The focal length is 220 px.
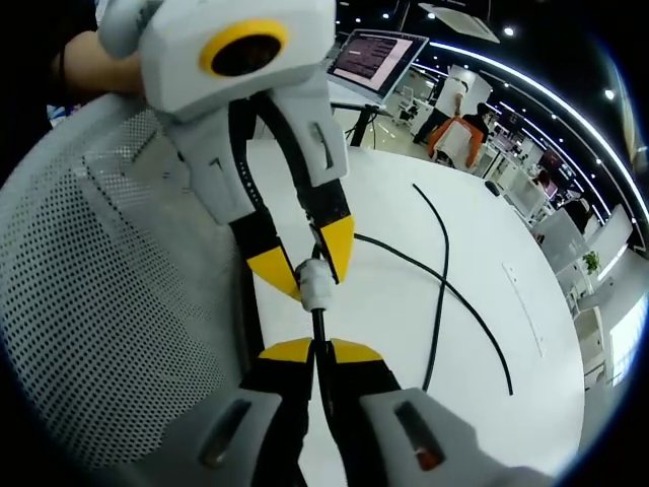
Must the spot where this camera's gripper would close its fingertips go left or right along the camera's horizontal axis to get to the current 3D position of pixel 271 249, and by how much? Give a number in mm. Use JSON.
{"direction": "left", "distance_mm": 35}

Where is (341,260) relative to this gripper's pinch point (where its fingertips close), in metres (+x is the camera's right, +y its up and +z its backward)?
(0.006, 0.053, -0.010)

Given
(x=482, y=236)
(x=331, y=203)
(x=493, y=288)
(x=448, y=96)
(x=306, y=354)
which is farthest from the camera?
(x=448, y=96)

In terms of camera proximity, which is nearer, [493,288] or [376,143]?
[493,288]

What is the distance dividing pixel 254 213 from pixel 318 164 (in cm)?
4.3

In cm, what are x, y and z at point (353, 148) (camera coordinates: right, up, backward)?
(7.8, 27.6, -56.3)

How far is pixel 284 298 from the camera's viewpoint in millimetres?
241

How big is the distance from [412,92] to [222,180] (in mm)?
5918

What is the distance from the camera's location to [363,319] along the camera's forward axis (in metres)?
0.250

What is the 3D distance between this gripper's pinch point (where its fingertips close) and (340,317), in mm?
122

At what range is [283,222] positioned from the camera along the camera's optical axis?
315mm

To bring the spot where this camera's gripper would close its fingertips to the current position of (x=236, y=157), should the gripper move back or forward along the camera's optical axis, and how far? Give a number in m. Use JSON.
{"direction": "back", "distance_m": 0.031}

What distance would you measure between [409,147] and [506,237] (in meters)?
3.596

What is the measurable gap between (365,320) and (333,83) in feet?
2.189

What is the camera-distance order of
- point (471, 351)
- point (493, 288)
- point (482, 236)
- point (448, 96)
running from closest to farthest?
point (471, 351)
point (493, 288)
point (482, 236)
point (448, 96)

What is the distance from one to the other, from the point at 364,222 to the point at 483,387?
0.351 metres

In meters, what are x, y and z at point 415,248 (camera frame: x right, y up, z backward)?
(0.159, -0.004, -0.358)

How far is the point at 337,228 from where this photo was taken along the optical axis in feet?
0.413

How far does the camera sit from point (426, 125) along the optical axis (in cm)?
349.9

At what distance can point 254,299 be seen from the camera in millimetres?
244

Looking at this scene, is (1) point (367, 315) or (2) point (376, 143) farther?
(2) point (376, 143)

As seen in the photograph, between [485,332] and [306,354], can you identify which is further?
[485,332]

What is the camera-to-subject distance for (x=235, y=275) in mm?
248

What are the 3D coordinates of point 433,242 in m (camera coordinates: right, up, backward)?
(0.211, 0.005, -0.383)

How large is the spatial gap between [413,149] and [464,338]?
13.177ft

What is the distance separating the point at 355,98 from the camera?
0.426 meters

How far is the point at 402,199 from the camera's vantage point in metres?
0.450
